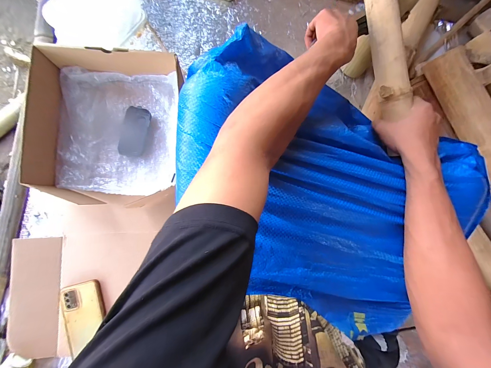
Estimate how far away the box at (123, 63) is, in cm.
43.9
